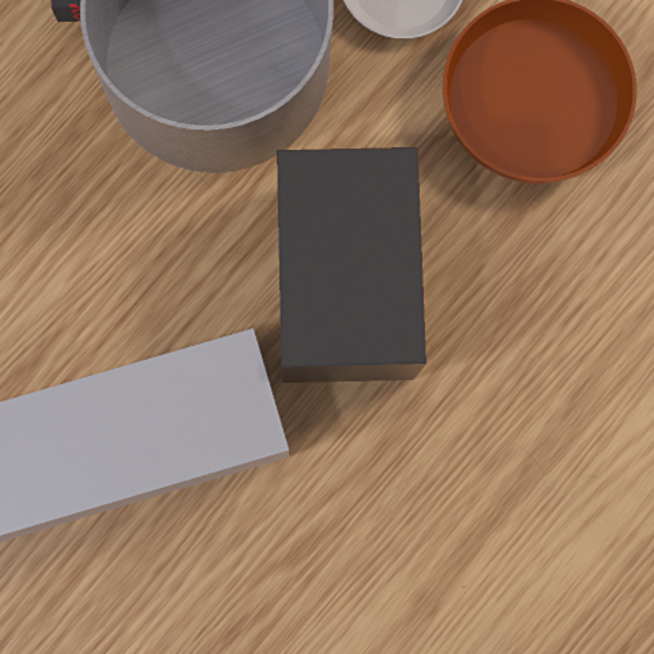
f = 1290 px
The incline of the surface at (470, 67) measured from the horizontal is 0 degrees.
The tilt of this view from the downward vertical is 9 degrees.
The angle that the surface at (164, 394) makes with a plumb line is 90 degrees.
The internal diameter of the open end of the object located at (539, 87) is 7.7 cm.
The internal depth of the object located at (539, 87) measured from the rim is 1.4 cm.
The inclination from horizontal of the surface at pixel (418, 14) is 0 degrees.
